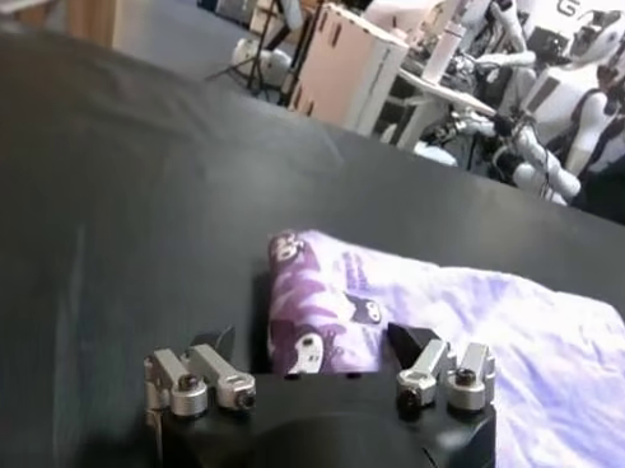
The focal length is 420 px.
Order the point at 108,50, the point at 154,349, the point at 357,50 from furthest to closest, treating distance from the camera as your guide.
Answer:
the point at 357,50
the point at 108,50
the point at 154,349

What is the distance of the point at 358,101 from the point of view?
130.9 centimetres

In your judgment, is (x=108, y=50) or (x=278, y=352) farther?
(x=108, y=50)

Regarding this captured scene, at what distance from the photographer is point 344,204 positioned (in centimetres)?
42.0

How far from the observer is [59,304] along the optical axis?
0.21 m

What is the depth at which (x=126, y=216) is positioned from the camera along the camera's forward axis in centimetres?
27.9

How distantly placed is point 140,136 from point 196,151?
5.1cm

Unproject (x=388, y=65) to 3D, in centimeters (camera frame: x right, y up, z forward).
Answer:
(22.8, 50.6, 126.5)

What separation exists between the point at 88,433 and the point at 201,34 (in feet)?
15.61

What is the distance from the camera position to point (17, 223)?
9.33 inches

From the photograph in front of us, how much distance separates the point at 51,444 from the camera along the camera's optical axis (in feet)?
0.51

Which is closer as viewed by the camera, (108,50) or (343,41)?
(108,50)

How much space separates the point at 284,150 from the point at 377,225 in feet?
0.46

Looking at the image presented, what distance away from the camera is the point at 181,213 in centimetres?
30.6

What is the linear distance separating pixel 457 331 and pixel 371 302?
5.9 cm

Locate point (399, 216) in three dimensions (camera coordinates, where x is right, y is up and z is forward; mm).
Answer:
(91, 18, 446)

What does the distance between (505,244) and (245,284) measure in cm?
35.7

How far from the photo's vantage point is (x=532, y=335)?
10.76 inches

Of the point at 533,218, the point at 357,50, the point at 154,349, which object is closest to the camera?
the point at 154,349

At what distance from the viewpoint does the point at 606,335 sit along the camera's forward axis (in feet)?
0.90

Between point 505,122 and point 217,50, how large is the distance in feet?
10.35

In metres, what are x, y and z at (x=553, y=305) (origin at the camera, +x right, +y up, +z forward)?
(0.161, -0.048, 0.285)

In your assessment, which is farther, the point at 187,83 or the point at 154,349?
the point at 187,83
